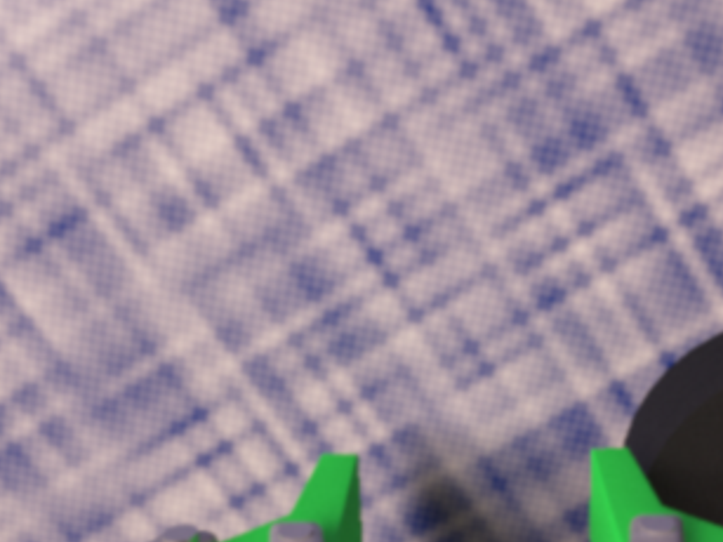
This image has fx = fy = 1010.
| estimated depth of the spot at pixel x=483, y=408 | 7.0 inches |
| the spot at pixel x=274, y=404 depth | 7.2 inches |
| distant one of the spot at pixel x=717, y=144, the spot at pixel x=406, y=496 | The spot at pixel x=406, y=496 |
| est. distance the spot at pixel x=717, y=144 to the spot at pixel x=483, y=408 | 2.4 inches |
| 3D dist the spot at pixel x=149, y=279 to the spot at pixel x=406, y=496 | 2.3 inches |
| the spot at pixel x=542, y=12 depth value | 6.2 inches |
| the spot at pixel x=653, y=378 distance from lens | 6.8 inches |
